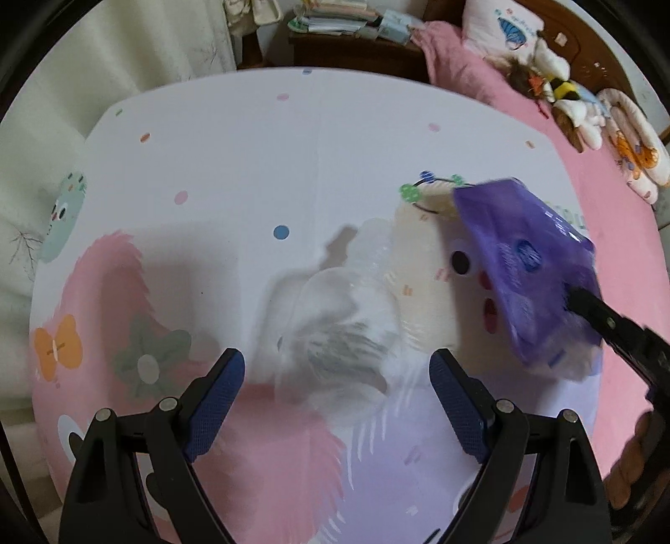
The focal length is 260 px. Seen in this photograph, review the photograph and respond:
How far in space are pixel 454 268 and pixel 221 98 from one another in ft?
0.891

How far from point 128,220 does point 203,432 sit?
0.620 ft

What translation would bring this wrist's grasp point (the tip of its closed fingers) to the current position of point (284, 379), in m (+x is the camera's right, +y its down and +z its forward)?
(-0.029, 0.024, 0.016)

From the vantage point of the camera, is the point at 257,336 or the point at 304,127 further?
the point at 304,127

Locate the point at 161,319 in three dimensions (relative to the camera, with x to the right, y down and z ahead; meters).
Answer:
(-0.118, 0.025, 0.148)

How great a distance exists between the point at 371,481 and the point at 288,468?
2.18 inches

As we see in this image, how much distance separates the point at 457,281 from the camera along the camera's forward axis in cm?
16.8

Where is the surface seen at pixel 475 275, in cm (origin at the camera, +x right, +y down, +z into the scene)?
(10.5, -0.5, 17.1)

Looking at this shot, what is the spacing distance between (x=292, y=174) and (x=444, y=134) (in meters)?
0.152

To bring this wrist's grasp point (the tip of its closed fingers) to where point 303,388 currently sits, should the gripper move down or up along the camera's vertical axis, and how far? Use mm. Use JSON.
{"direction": "down", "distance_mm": 29}

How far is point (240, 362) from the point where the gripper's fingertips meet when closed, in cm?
4.8

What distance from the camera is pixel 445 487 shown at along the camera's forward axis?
13.3cm

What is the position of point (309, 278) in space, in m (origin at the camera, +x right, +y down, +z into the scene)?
(-0.015, -0.003, 0.161)

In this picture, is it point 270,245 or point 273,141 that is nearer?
point 270,245

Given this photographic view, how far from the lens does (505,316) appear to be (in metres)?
0.135

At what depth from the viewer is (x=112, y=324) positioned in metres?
0.143

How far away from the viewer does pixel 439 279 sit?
16.7cm

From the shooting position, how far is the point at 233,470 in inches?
5.07

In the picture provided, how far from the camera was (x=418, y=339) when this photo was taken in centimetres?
15.8

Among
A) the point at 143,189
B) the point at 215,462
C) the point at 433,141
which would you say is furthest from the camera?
the point at 433,141

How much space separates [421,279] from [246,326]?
0.117 m

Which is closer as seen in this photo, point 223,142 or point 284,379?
point 284,379

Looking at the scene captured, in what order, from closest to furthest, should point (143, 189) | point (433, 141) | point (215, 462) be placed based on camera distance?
point (215, 462) < point (143, 189) < point (433, 141)

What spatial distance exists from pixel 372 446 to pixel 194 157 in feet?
0.844

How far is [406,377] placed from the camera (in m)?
0.152

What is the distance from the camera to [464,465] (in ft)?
0.451

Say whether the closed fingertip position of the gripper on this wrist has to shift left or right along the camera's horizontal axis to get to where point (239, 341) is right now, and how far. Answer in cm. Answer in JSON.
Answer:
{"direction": "left", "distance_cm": 5.8}
